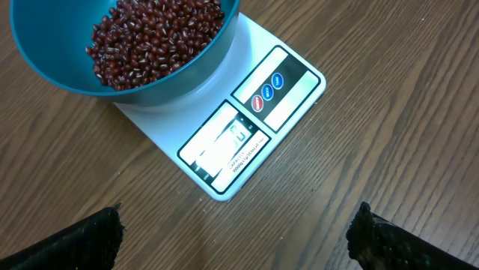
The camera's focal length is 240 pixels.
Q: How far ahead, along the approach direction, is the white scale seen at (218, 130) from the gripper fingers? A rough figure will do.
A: Estimated 13 centimeters.
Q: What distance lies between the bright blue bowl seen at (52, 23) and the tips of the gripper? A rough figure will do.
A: Something like 22 centimeters.
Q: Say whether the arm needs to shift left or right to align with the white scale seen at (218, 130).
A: Left, that's it.
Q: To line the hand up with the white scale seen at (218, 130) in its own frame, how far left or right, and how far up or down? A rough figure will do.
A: Move 2 centimeters to the left and 2 centimeters down.
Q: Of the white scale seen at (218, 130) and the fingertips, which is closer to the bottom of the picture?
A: The fingertips are closer to the bottom edge than the white scale seen at (218, 130).
